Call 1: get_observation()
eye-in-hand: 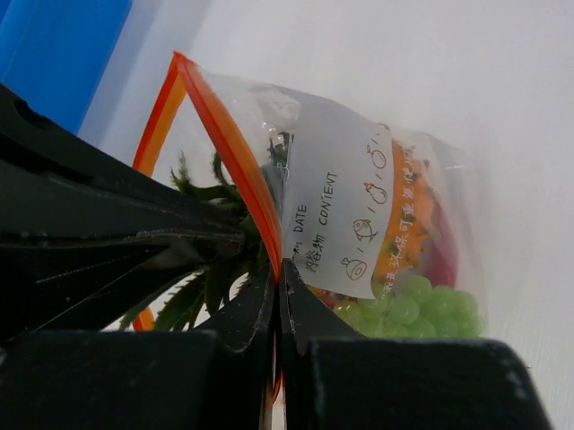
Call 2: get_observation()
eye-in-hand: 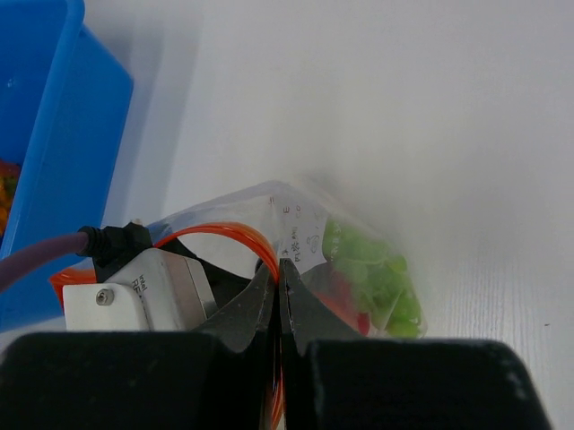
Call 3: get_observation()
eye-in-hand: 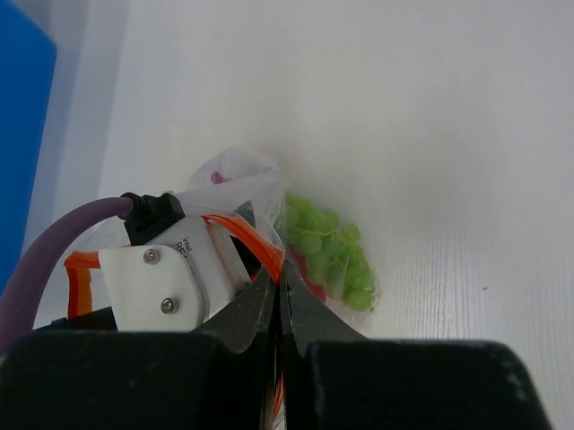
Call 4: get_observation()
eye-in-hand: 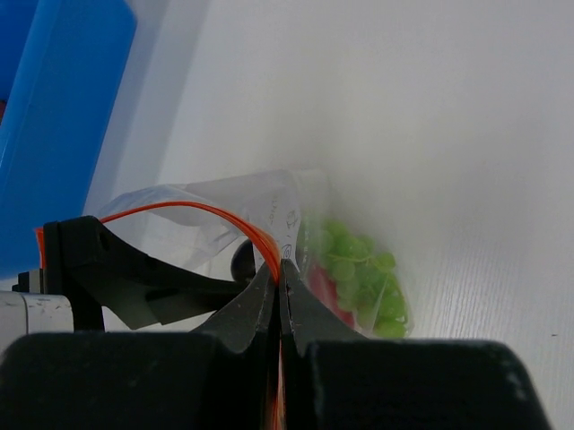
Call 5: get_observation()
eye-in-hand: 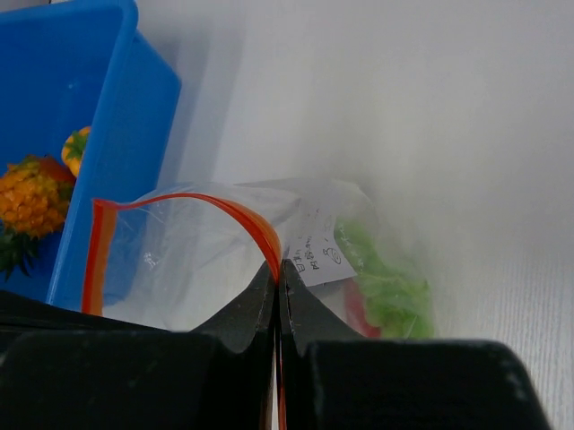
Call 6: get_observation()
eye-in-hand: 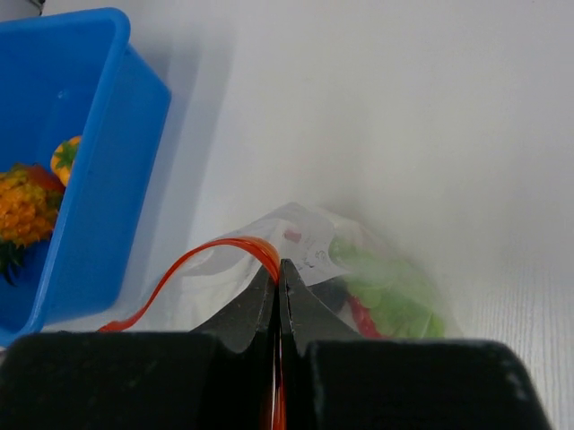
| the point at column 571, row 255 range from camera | 30.2 cm. |
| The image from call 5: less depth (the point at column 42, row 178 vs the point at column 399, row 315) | The point at column 399, row 315. |
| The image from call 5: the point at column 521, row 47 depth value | 33.7 cm. |
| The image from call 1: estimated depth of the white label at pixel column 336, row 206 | 15.6 cm. |
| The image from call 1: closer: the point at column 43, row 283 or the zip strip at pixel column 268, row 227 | The point at column 43, row 283. |
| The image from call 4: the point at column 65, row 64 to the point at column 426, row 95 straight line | 35.2 cm. |
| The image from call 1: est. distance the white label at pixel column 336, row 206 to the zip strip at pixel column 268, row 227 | 4.4 cm. |
